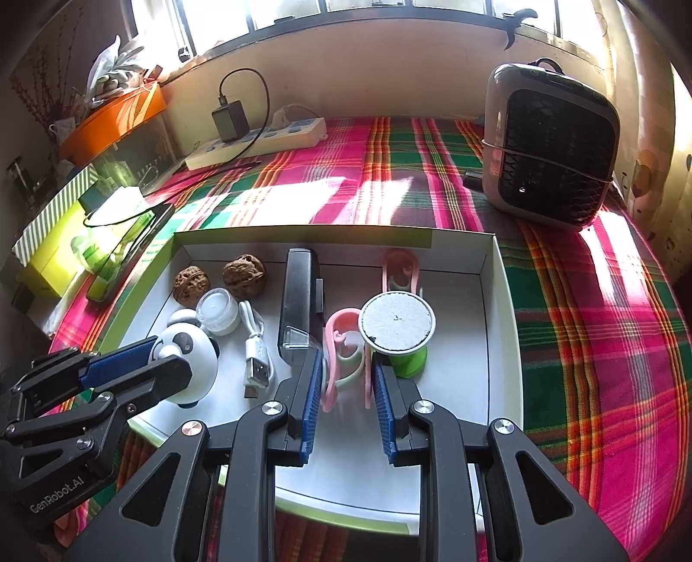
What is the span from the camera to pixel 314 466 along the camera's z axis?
10.7cm

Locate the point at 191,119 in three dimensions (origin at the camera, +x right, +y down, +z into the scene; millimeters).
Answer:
(-331, -372, 420)

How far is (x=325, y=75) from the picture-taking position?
352mm

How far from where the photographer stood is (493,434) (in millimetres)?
61

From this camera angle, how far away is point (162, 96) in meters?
0.346

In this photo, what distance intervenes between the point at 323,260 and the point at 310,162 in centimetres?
18.7

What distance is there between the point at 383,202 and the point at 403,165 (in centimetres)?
7.9

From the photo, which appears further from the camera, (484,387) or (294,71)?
(294,71)

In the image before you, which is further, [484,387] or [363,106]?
[363,106]

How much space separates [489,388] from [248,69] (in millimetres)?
561

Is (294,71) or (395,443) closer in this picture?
(395,443)

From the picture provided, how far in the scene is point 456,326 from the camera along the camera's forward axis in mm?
141

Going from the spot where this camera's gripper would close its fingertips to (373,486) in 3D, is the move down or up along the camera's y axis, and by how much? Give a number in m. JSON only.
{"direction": "down", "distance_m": 0.054}

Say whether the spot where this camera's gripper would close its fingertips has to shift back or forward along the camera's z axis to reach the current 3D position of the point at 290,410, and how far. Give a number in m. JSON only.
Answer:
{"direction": "back", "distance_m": 0.050}

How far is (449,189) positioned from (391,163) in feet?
0.265

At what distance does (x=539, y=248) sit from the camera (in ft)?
0.550

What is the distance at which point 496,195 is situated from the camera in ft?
0.601

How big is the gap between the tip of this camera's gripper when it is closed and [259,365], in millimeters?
45

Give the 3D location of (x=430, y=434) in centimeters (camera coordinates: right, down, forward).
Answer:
(2.5, 4.2, 6.6)

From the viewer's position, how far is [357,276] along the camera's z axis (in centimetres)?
17.3

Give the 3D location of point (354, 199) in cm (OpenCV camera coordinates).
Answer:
(1.0, -8.3, 23.4)

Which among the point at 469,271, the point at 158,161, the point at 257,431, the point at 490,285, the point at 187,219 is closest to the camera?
the point at 257,431

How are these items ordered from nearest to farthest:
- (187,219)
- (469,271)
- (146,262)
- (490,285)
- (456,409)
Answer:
1. (456,409)
2. (490,285)
3. (469,271)
4. (146,262)
5. (187,219)

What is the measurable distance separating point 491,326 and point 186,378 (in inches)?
6.35

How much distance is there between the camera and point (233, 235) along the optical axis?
0.587 ft

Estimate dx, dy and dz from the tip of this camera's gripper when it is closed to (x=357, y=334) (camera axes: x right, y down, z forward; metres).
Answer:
(0.006, -0.014, 0.006)

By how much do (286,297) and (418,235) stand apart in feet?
0.269
